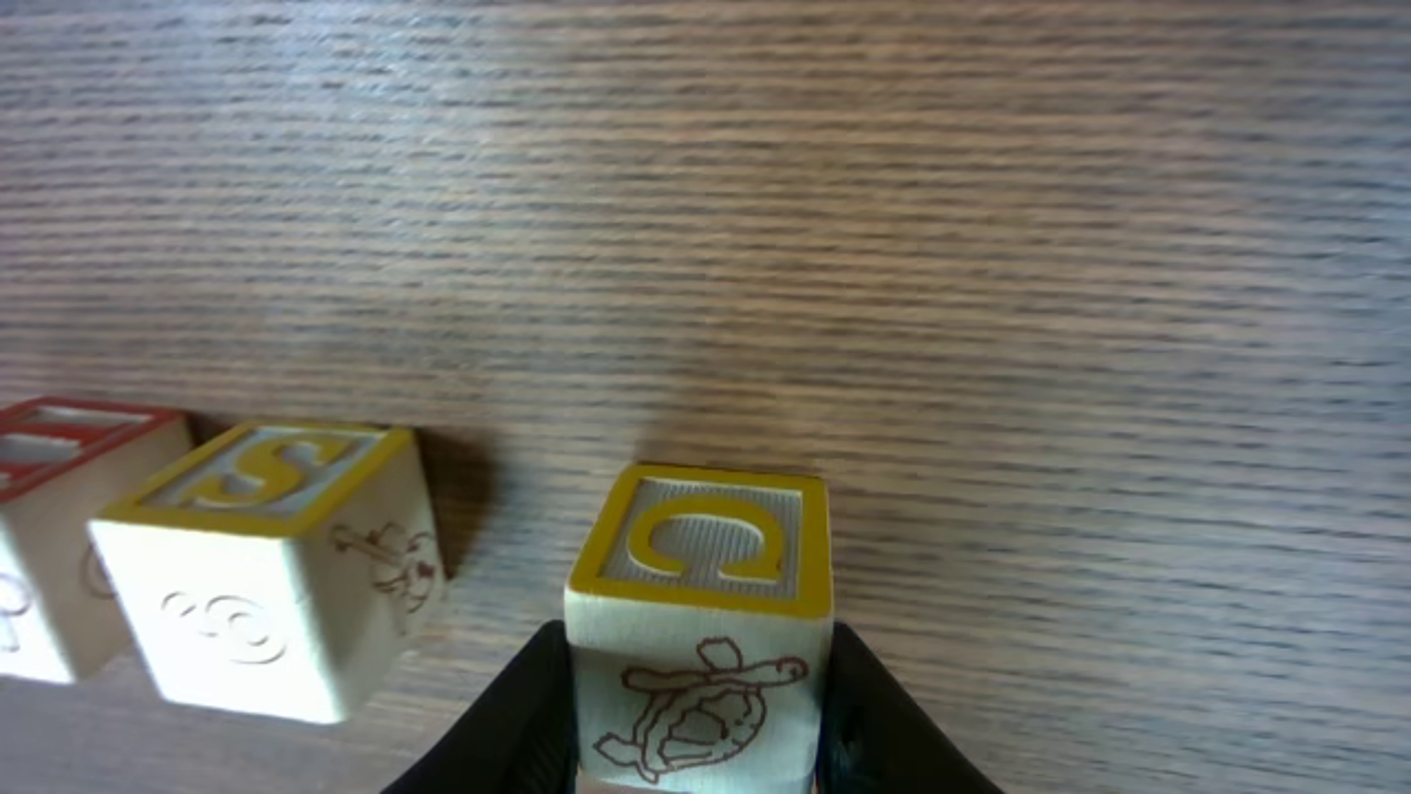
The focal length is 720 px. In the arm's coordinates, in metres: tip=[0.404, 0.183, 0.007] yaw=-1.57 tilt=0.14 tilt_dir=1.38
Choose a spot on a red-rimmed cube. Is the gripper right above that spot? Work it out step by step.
Red-rimmed cube: at (84, 448)
Going straight down, the gripper lands at: (697, 657)
Offset right in the image ≈ -0.091 m
Offset up in the image ≈ 0.021 m
Image right, in the arm's axes = (cos(yaw), sin(yaw)) = (cos(-1.57), sin(-1.57)) = (0.001, -1.000)
Image up, in the arm's axes = (-sin(yaw), cos(yaw)) = (1.000, 0.001)
Move = offset right × image right + offset up × image up = -0.091 × (0.001, -1.000) + 0.021 × (1.000, 0.001) = (0.021, 0.091) m
Goal = tip + move = (0.404, 0.183) + (0.021, 0.091) = (0.425, 0.274) m
Length of the move = √(0.021² + 0.091²) = 0.093 m
Lined up (within 0.02 m)? 0.093 ≥ 0.02, so no
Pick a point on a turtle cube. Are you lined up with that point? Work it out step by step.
Turtle cube: at (697, 592)
Going straight down, the gripper lands at: (697, 657)
Offset right in the image ≈ 0.001 m
Offset up in the image ≈ 0.019 m
Image right, in the arm's axes = (cos(yaw), sin(yaw)) = (cos(-1.57), sin(-1.57)) = (0.001, -1.000)
Image up, in the arm's axes = (-sin(yaw), cos(yaw)) = (1.000, 0.001)
Move = offset right × image right + offset up × image up = 0.001 × (0.001, -1.000) + 0.019 × (1.000, 0.001) = (0.019, -0.001) m
Goal = tip + move = (0.404, 0.183) + (0.019, -0.001) = (0.423, 0.182) m
Length of the move = √(0.019² + (-0.001)²) = 0.019 m
Lined up (within 0.02 m)? 0.019 < 0.02, so yes
